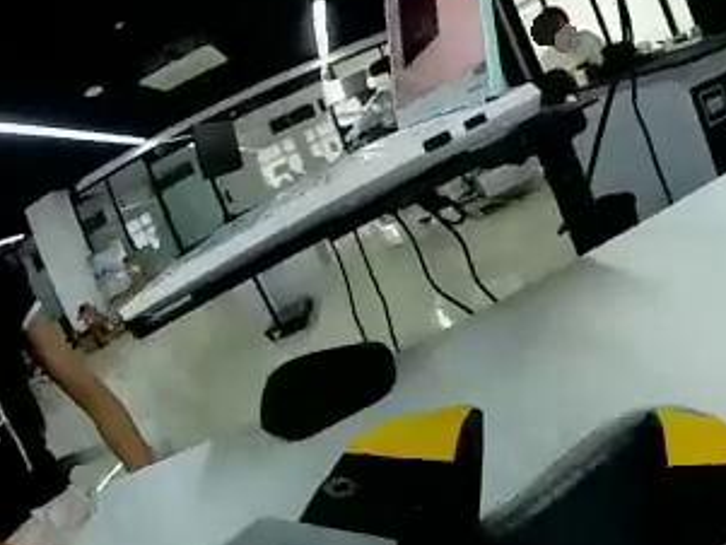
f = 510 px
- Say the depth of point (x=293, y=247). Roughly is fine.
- Around 27 cm.
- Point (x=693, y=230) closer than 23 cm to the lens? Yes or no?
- No.
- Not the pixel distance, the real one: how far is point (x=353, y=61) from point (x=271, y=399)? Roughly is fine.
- 684 cm
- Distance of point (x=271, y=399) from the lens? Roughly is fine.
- 33 cm, roughly.
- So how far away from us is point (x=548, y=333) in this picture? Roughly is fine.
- Maybe 28 cm.
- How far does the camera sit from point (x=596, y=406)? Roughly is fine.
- The camera is 20 cm from point (x=596, y=406).
